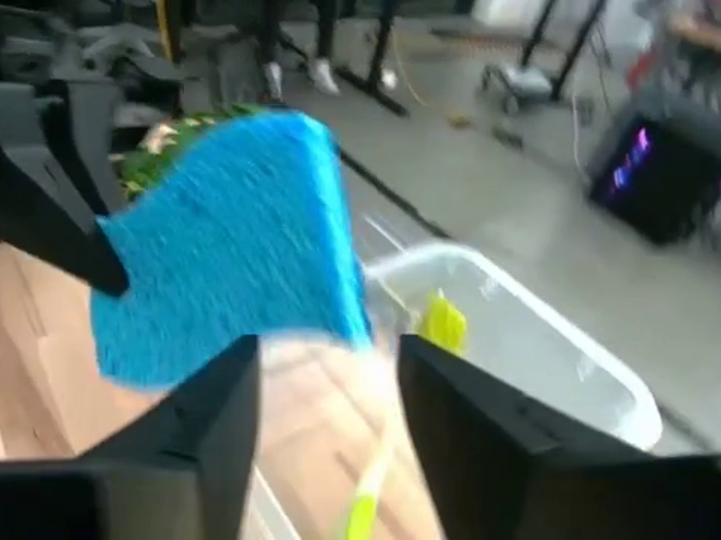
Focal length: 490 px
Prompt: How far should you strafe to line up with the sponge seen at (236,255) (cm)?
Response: left 2.7 centimetres

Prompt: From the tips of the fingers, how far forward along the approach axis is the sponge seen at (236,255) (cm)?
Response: about 4.4 centimetres

